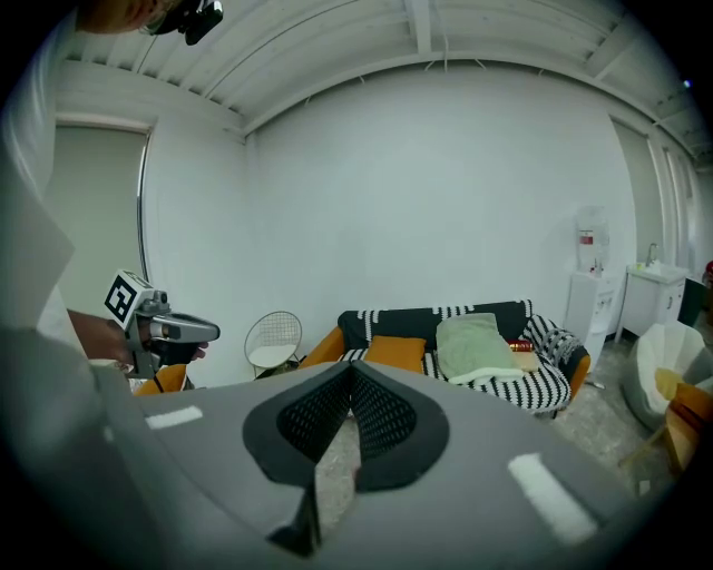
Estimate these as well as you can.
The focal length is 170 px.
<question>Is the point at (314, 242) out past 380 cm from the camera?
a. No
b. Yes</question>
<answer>a</answer>
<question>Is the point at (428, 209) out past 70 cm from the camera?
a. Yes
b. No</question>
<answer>a</answer>
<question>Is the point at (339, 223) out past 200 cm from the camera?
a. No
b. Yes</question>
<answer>a</answer>
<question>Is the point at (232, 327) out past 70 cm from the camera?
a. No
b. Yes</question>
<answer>b</answer>
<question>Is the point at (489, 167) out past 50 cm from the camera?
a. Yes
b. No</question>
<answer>a</answer>
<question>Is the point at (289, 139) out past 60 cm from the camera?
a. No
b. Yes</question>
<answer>b</answer>
